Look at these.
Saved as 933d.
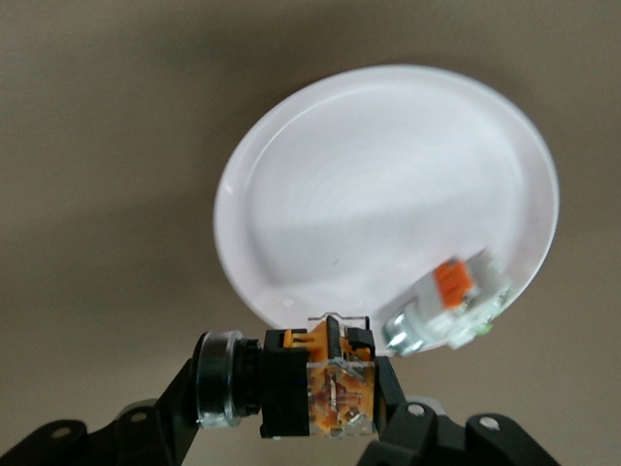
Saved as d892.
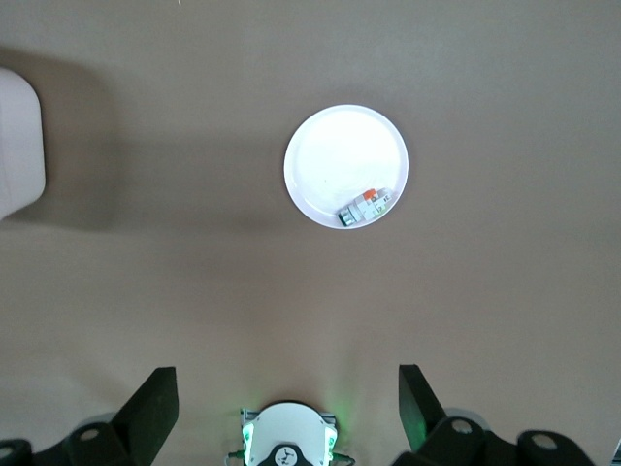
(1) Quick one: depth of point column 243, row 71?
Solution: Roughly 52.7 centimeters.
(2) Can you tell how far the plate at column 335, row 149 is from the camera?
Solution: 56.3 centimeters.
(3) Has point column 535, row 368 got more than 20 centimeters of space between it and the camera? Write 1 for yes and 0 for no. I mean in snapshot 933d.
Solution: 1
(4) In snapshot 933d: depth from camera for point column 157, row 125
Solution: Roughly 20.1 centimeters from the viewpoint.
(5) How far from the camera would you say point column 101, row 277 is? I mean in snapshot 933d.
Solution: The depth is 26.2 centimeters.
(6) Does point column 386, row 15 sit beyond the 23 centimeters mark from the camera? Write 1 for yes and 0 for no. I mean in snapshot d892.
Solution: 1
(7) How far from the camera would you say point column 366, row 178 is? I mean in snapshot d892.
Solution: Its depth is about 57.7 centimeters.
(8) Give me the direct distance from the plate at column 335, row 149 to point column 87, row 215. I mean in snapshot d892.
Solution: The distance is about 41.0 centimeters.
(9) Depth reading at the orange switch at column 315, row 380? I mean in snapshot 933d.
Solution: The depth is 12.8 centimeters.
